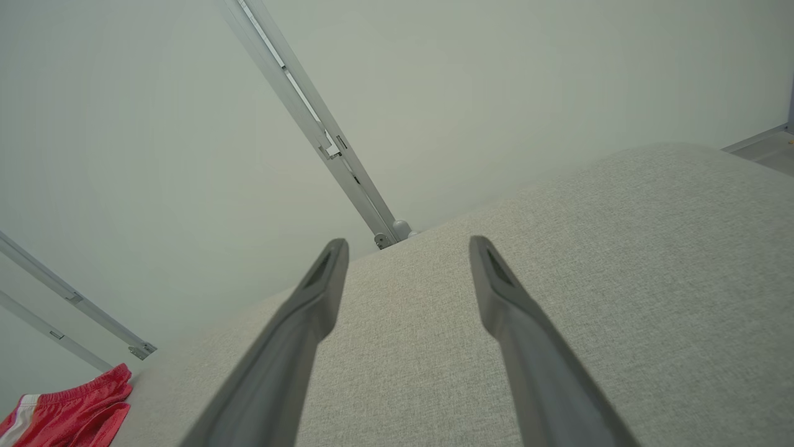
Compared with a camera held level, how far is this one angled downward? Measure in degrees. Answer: 27 deg
